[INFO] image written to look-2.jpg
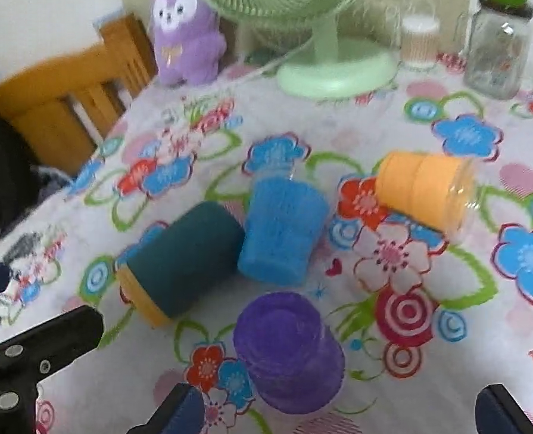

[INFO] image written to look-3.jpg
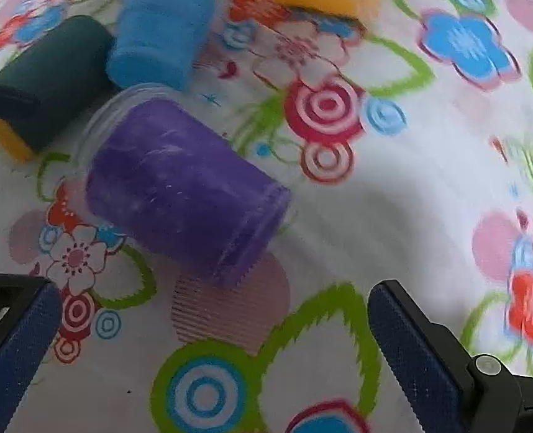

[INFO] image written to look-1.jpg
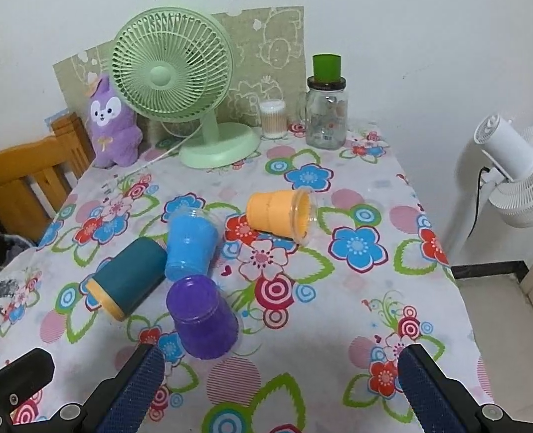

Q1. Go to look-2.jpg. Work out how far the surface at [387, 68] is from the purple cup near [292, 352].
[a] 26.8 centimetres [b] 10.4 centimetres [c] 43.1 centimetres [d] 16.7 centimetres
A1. c

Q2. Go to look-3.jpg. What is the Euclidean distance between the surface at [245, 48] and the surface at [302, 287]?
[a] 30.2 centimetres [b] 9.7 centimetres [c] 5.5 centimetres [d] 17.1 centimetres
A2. d

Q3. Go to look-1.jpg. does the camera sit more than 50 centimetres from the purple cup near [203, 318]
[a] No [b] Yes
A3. a

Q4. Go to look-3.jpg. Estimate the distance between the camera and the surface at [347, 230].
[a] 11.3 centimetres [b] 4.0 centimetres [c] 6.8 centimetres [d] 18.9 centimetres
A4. d

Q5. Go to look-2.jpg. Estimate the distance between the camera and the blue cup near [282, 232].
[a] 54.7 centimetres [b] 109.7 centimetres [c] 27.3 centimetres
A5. c

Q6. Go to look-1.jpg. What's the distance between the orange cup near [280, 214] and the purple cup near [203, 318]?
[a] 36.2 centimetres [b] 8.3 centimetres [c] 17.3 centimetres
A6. c

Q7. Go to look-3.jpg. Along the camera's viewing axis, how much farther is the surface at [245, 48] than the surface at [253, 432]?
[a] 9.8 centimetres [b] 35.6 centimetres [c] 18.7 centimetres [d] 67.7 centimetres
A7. a

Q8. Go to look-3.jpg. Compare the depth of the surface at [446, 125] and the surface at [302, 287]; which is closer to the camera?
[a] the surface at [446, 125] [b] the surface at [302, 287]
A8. b

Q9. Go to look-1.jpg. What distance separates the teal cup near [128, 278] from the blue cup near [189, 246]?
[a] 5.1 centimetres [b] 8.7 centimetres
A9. b

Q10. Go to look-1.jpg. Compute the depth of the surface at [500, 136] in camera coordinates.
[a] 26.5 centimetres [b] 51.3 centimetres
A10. b

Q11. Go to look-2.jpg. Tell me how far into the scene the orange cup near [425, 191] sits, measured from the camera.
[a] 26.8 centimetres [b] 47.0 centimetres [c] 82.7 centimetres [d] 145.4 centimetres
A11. a

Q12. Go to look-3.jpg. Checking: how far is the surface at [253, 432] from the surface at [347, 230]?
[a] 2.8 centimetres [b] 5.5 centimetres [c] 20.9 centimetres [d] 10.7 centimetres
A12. d

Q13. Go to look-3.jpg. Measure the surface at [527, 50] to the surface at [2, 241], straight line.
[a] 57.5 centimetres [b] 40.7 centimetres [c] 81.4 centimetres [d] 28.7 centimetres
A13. b

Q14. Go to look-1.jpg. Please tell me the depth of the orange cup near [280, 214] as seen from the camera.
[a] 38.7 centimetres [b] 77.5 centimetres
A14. a

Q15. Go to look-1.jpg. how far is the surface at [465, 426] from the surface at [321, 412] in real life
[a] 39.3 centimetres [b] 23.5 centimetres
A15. b

